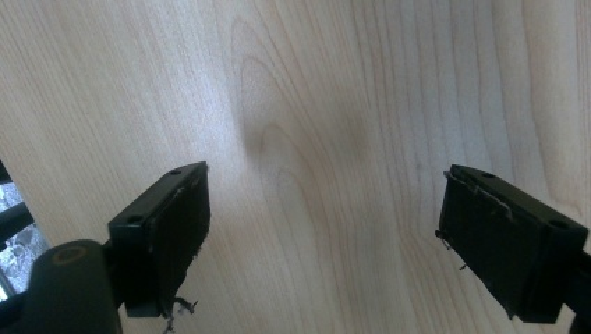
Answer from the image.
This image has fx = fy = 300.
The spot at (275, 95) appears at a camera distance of 12.9 centimetres.
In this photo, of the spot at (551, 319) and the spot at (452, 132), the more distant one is the spot at (452, 132).
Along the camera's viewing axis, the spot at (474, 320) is 15.9 centimetres out.
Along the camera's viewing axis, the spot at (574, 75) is 12.5 centimetres out.
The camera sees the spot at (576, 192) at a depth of 13.9 centimetres.
